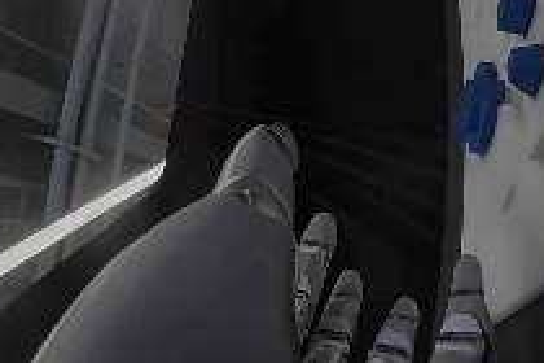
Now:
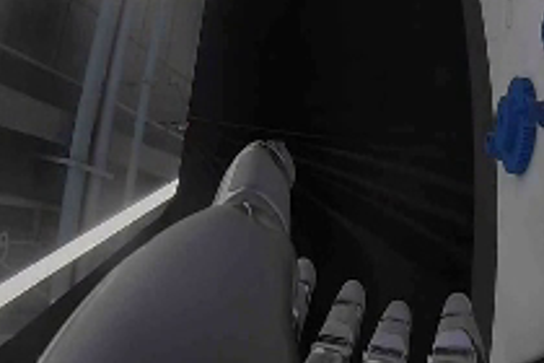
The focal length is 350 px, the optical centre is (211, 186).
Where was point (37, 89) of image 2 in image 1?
[26, 68]
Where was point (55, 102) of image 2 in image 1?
[44, 81]
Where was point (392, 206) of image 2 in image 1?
[374, 192]
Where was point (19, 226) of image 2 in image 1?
[5, 206]
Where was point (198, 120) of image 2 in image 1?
[185, 102]
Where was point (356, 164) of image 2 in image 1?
[340, 151]
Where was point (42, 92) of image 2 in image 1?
[31, 70]
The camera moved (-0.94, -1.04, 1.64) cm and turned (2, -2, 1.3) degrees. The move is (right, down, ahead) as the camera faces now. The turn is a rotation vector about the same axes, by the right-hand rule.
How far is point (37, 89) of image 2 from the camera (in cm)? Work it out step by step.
In image 1: (26, 68)
Lens distortion: too large to triangulate
Depth ≈ 215.8 cm
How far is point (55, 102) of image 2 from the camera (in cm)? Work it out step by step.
In image 1: (44, 81)
Lens distortion: too large to triangulate
Depth ≈ 228.8 cm
